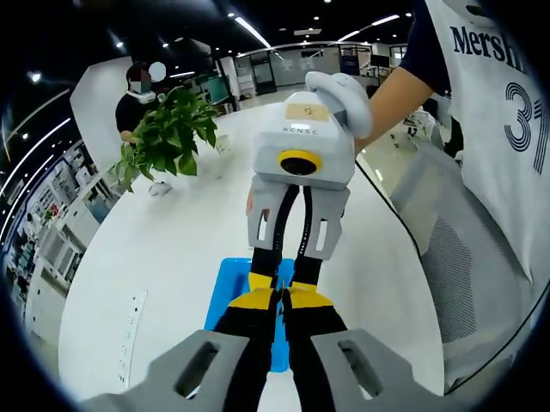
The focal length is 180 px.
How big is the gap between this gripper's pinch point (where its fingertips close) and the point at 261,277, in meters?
0.033

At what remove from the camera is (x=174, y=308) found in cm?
27.3

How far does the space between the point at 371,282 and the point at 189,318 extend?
0.327m

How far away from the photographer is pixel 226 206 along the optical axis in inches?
18.63

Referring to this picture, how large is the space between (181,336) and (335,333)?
0.319 meters

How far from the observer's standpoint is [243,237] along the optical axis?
1.257ft

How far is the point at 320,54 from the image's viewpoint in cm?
441.0

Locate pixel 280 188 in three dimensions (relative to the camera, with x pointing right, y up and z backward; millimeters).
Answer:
(2, 16, -155)

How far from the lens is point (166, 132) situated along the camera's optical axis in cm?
39.7

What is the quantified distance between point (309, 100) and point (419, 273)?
32.5 cm

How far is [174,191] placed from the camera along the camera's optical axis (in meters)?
0.602

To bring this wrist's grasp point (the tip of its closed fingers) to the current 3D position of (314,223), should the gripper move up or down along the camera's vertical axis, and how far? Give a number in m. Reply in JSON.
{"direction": "up", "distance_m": 0.045}

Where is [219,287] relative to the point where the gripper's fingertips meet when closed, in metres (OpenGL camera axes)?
(-0.096, -0.067, -0.138)

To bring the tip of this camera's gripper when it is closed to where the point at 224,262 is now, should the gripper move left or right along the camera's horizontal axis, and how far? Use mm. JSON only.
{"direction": "left", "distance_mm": 92}

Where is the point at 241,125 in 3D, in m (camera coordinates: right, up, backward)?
(-0.236, 0.515, -1.050)

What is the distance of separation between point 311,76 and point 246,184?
1.456ft

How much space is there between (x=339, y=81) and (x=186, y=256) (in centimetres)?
42.1

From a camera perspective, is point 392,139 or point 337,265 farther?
point 392,139

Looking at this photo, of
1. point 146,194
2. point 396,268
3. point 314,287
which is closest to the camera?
point 314,287

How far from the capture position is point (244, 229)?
40.0 centimetres

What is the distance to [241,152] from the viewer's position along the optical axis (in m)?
0.718

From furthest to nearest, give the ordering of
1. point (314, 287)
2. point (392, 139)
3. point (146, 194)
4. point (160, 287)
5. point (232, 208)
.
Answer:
1. point (392, 139)
2. point (146, 194)
3. point (232, 208)
4. point (160, 287)
5. point (314, 287)

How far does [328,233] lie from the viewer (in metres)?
0.143

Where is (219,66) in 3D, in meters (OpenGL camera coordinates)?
(-0.591, 1.413, -1.345)

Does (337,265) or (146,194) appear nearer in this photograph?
(337,265)

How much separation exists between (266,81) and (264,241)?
6.795 metres

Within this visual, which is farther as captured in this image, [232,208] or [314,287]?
[232,208]
